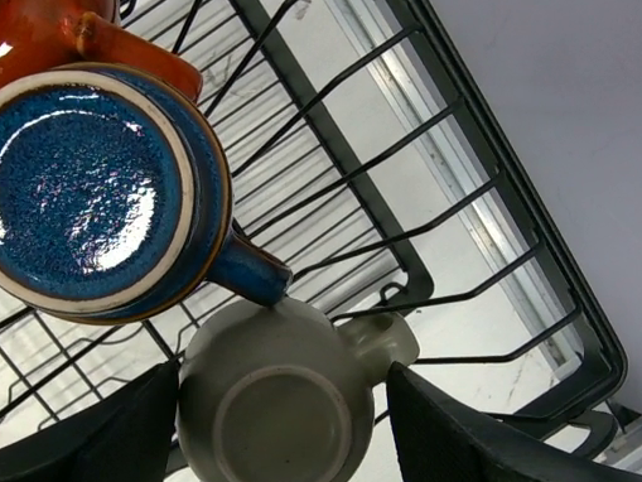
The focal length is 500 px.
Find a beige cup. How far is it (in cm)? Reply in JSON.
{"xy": [278, 406], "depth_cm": 12.5}
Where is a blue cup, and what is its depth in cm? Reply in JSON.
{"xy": [92, 183], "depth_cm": 10.3}
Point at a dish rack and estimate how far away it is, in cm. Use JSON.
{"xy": [379, 176], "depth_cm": 37.4}
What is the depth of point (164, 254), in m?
0.11
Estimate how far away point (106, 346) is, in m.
0.37
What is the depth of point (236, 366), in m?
0.13
